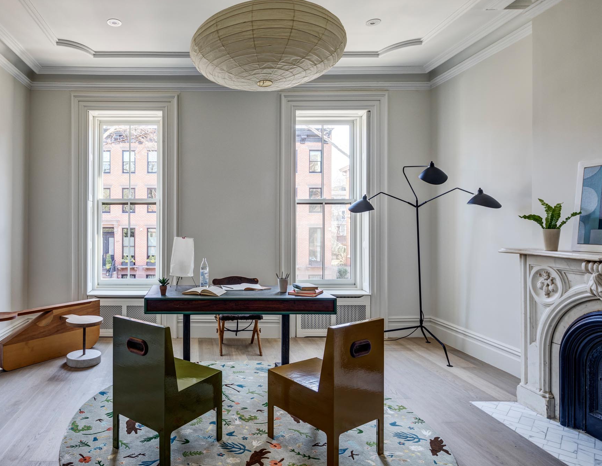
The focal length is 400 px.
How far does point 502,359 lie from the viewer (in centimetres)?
369

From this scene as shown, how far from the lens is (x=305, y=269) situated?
497 cm

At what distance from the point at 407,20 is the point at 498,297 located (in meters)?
2.72

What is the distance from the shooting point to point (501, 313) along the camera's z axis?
3.72 metres

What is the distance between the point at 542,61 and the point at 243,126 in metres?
3.03

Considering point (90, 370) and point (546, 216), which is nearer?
point (546, 216)

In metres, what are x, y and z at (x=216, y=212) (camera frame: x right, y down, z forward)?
(-1.01, -0.24, 4.68)

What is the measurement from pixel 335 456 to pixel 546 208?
6.96 ft

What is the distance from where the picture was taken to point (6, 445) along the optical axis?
234 cm

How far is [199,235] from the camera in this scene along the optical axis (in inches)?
183

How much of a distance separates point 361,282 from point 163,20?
3546mm

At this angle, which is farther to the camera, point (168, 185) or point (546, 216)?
point (168, 185)

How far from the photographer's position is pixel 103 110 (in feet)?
15.4

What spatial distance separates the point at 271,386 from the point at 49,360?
8.88 ft

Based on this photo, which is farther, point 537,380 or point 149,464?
point 537,380

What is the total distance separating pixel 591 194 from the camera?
2.61 meters

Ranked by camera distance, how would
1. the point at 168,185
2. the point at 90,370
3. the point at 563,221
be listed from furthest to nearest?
the point at 168,185
the point at 90,370
the point at 563,221

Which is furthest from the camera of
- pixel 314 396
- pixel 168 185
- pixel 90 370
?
pixel 168 185

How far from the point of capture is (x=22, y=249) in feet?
14.5

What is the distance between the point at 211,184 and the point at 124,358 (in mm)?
2813

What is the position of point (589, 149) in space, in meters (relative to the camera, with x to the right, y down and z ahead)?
(1.94, -0.56, 2.68)

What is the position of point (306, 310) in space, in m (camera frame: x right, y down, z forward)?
(0.04, 0.60, 3.06)

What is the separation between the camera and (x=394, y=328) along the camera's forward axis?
4669 millimetres
